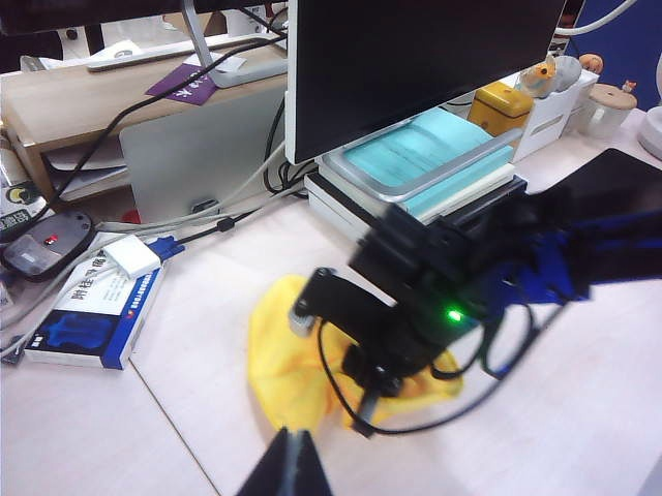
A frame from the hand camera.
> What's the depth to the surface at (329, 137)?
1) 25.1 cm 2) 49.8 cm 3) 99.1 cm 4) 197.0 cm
2
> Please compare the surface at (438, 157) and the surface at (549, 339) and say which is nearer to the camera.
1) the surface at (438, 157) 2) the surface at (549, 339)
2
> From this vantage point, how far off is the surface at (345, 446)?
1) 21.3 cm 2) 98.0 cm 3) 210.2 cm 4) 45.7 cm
4
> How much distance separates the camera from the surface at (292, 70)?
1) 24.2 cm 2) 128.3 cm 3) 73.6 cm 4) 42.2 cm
4
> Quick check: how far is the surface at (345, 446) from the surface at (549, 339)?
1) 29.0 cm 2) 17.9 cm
1
